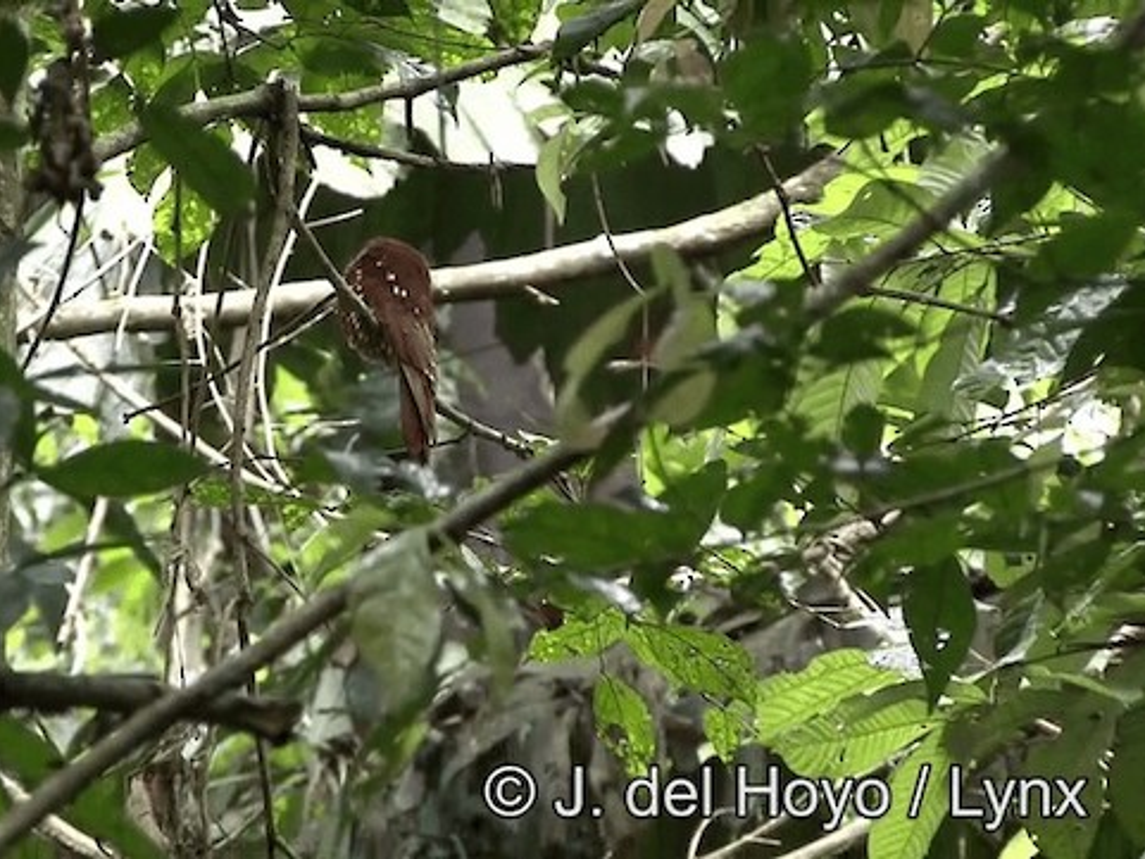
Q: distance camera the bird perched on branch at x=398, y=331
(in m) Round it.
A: I'd estimate 2.7 m.
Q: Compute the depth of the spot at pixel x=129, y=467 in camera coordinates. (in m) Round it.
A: Around 1.6 m.
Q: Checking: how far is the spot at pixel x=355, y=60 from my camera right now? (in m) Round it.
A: Its depth is about 2.4 m.
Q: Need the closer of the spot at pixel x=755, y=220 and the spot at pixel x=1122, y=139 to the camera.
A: Closer: the spot at pixel x=1122, y=139
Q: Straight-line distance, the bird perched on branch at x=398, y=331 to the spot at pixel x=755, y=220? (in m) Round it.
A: Best guess: 0.7 m.
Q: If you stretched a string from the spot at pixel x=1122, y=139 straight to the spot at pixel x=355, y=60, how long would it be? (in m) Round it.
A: Best guess: 0.8 m.
